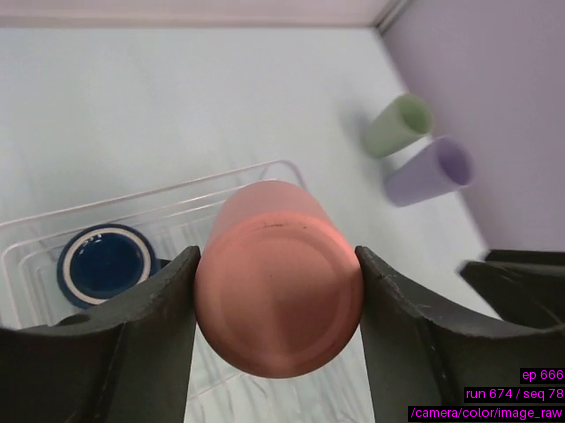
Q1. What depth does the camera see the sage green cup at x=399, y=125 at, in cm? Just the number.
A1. 53.2

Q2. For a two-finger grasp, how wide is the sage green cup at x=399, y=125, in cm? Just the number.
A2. 7.0

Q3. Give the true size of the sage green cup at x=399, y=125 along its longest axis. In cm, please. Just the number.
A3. 11.7

